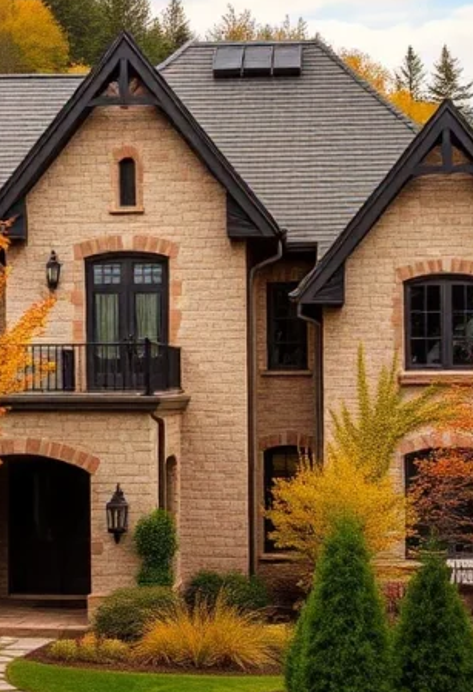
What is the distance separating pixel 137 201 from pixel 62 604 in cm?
743

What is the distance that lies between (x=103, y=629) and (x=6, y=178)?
9.33 metres

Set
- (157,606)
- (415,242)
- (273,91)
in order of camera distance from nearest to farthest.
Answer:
(157,606) → (415,242) → (273,91)

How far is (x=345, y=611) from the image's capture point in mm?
13831

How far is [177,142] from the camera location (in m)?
22.2

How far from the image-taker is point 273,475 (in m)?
24.0

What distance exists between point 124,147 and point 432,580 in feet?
36.8

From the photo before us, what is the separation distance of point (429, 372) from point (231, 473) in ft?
12.9

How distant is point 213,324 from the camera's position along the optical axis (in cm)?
2244

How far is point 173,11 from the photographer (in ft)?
257

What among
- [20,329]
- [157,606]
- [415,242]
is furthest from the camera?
[415,242]

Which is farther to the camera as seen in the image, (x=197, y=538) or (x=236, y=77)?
(x=236, y=77)

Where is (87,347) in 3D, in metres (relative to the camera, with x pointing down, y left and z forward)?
(0.03, 2.67, 22.10)

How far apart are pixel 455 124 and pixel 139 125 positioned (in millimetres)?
5519

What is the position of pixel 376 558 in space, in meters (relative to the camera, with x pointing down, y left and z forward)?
(3.63, -2.38, 21.64)

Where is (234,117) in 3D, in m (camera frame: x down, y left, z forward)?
(-4.78, 0.04, 26.09)

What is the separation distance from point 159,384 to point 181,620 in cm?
491

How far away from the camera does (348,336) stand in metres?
22.4

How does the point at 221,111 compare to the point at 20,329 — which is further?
the point at 221,111

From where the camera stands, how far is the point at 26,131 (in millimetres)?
25225

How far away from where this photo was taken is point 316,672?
1378 cm

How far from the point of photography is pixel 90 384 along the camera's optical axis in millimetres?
21808

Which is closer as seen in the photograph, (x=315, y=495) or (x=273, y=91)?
(x=315, y=495)
